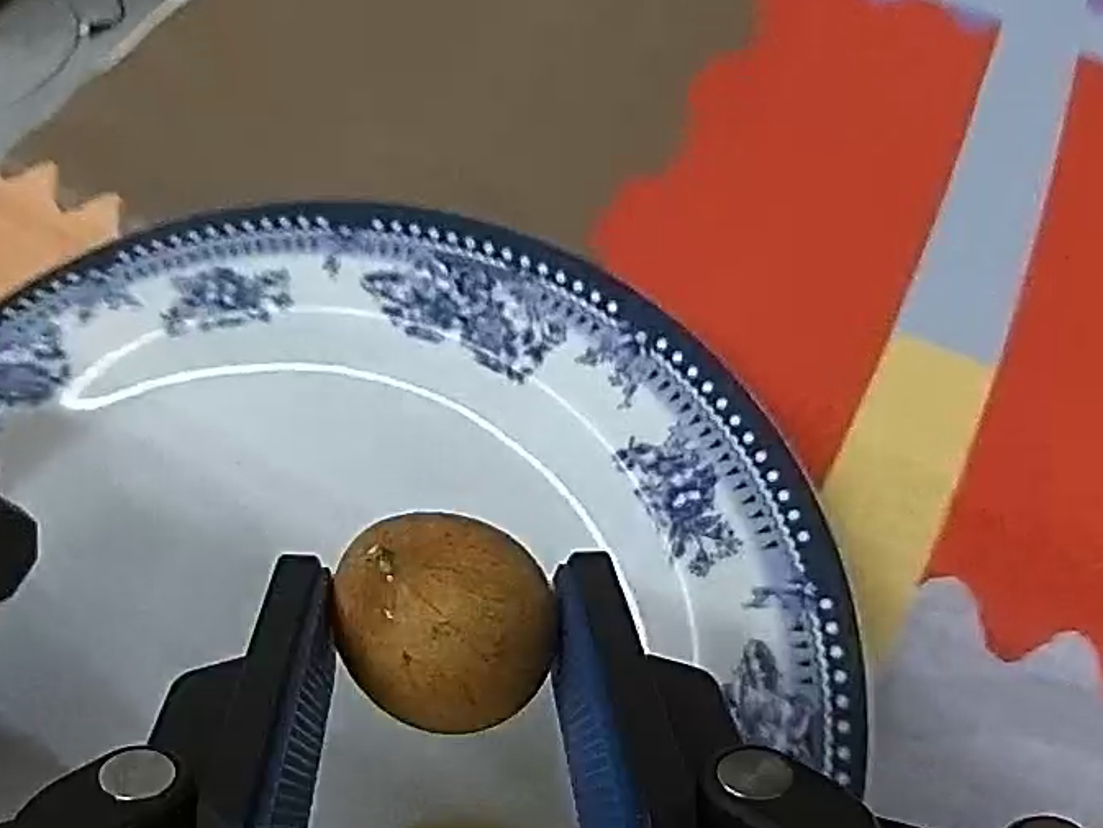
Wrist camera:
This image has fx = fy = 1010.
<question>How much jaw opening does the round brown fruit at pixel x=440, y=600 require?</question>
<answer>2.5 cm.</answer>
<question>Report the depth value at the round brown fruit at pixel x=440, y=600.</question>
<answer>10.5 cm.</answer>
